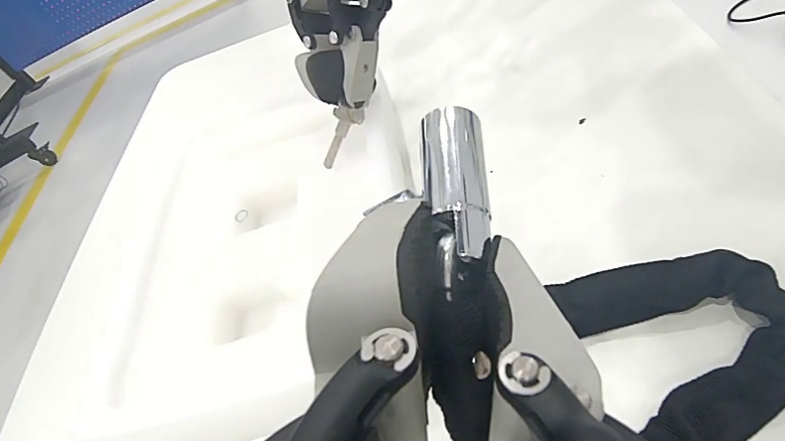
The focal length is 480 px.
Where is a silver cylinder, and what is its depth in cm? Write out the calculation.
Pixel: (454, 173)
Endpoints: (424, 185), (486, 180)
Apparent size = √((486 − 424)² + (185 − 180)²) = 62 px
Actual size ≈ 1.7 cm
Distance = focal length × actual size ÷ apparent size = 480 × 1.7 ÷ 62 = 13.2 cm
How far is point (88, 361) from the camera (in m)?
0.343
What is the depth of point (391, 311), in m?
0.100
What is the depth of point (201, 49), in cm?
239.8
